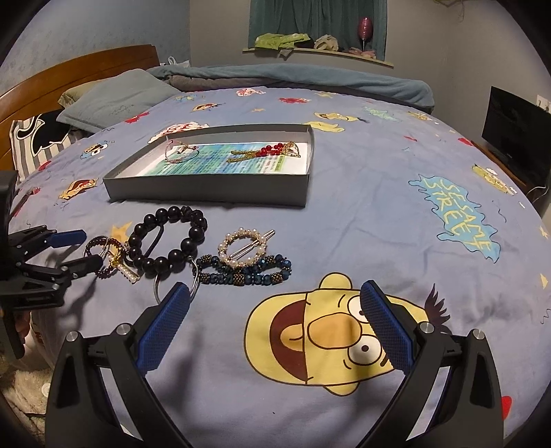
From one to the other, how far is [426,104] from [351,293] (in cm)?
128.2

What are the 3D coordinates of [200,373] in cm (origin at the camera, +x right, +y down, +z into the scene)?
(-4.8, 9.9, 11.1)

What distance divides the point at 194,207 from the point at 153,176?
64mm

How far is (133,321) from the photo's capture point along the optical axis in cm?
13.6

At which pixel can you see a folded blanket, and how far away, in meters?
(293, 78), 0.982 meters

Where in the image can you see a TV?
(517, 138)

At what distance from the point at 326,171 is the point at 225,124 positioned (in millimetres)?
343

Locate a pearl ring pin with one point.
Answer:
[227, 243]

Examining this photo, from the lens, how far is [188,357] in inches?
4.67

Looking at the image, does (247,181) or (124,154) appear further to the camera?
(124,154)

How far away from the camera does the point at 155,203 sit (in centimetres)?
23.4

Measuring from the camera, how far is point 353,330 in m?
0.121

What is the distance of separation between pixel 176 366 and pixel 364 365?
0.413 feet

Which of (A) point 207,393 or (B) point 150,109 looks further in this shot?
(B) point 150,109

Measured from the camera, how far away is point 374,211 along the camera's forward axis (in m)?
0.206

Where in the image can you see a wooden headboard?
(86, 69)

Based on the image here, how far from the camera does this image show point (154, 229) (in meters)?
0.201

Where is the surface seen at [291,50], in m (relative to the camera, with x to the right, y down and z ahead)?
(0.191, -1.822, 1.632)

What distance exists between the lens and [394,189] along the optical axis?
23.8 centimetres

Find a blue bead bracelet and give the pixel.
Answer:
(248,274)

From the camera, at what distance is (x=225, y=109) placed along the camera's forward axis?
63.4 centimetres

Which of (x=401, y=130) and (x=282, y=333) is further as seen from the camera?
(x=401, y=130)

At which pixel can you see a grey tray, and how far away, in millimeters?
(207, 193), 218 millimeters
